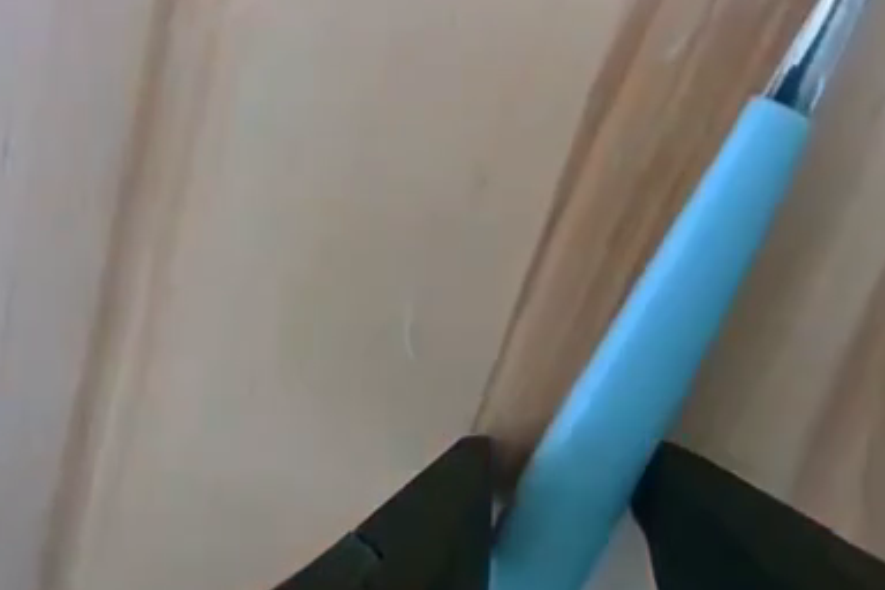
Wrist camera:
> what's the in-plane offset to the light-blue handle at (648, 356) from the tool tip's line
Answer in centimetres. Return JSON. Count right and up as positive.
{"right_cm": 0.8, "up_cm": 2.2}
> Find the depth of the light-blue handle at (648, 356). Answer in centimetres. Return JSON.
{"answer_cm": 9.2}
